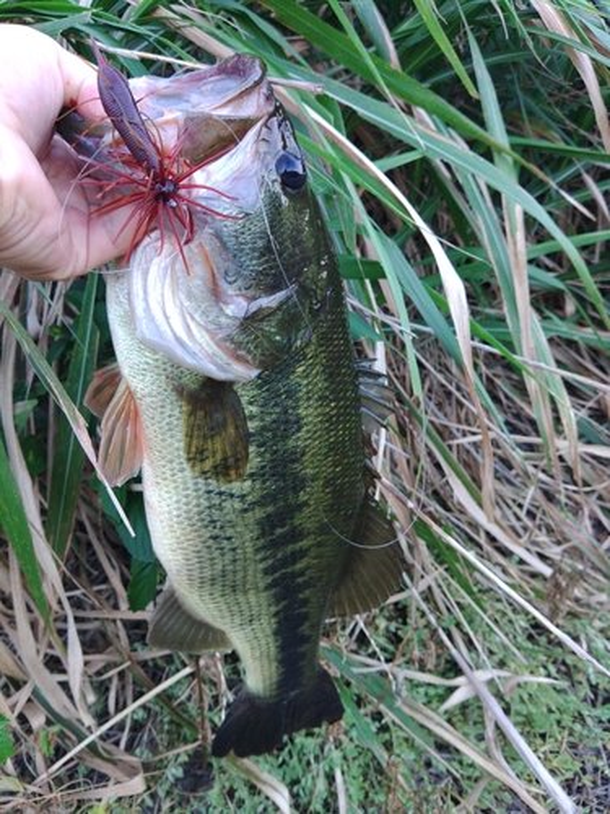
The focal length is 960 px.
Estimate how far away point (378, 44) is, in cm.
60.9
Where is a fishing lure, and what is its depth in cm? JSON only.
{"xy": [148, 170], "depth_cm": 41.5}
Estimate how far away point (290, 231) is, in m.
0.466
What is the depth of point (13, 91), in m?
0.426
